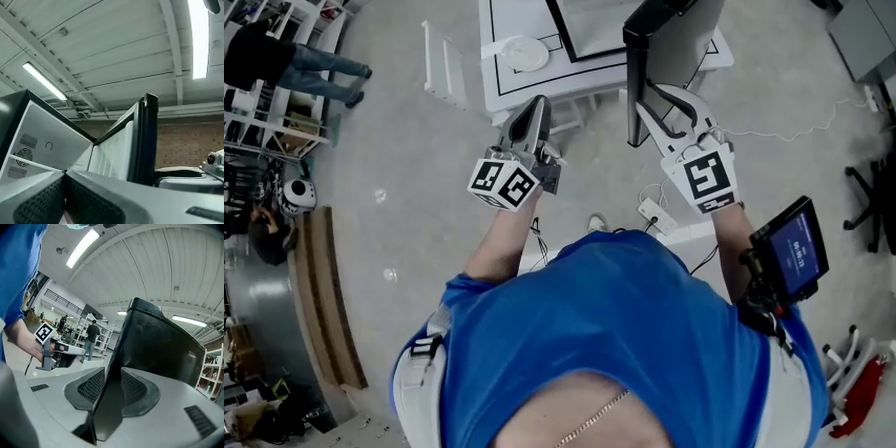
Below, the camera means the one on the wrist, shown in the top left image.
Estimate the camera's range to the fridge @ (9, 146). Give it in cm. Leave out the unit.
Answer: 25.5
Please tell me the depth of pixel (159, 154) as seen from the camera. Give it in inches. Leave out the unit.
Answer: 113.5
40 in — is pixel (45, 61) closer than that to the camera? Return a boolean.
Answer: false
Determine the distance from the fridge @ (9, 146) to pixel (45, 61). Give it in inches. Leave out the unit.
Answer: 92.0
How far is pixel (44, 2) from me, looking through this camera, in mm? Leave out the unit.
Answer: 1342
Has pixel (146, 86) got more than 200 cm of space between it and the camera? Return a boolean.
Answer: true
